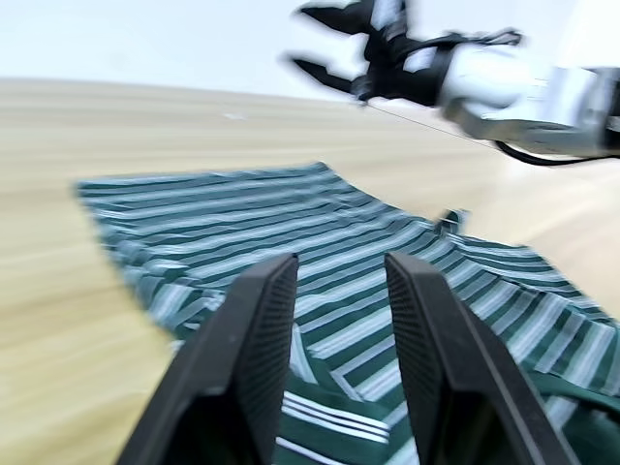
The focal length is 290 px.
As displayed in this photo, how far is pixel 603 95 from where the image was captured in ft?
0.761

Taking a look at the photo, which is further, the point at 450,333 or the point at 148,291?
the point at 148,291

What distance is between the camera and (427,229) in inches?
12.70

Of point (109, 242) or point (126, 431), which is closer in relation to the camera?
point (126, 431)

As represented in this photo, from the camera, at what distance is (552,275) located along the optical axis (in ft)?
0.959

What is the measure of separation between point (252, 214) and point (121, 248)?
11.7 centimetres

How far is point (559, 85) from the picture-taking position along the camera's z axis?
245 mm

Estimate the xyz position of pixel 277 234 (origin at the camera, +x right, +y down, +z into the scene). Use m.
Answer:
(-0.037, -0.012, 0.280)

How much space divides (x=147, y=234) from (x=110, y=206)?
0.197 ft

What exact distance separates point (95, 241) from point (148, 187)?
3.66 inches

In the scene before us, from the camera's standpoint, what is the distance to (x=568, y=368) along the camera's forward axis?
0.667ft

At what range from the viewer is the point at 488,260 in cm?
29.6

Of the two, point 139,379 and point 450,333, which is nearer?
point 450,333

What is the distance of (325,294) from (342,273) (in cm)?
3.2

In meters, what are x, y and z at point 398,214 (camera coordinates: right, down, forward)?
(0.098, -0.039, 0.347)

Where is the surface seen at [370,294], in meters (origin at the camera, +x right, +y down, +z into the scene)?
(0.044, 0.038, 0.235)

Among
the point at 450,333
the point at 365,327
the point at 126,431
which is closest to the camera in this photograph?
the point at 450,333

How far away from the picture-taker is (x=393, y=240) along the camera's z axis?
0.995ft

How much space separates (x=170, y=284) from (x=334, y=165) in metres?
0.315

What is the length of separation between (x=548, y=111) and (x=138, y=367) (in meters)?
0.362

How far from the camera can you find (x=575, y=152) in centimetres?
25.7

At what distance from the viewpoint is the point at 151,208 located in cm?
27.7

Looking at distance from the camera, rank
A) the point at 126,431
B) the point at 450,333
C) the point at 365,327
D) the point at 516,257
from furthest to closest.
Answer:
the point at 516,257 > the point at 365,327 > the point at 126,431 > the point at 450,333
